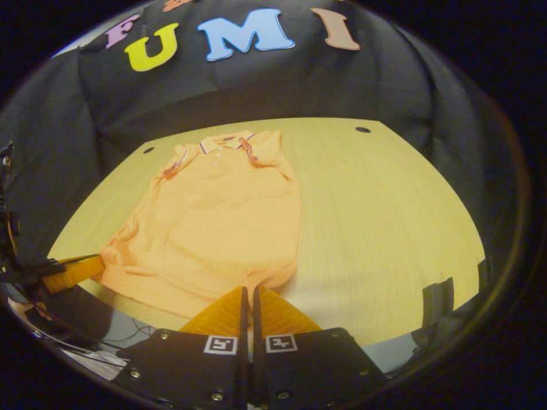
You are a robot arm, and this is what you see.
Prompt: Which has more distance from the camera: the surface at [339, 189] or the surface at [296, 281]?
Response: The surface at [339, 189] is further away.

Prompt: Which has more distance from the camera: the surface at [133, 309] or the surface at [382, 228]?
Response: The surface at [382, 228] is further away.

Prompt: Which has more distance from the camera: the surface at [151, 286] or the surface at [380, 242]?
Response: The surface at [380, 242] is further away.

Prompt: distance from camera to the surface at [327, 166]?
Response: Estimated at 36.7 centimetres.

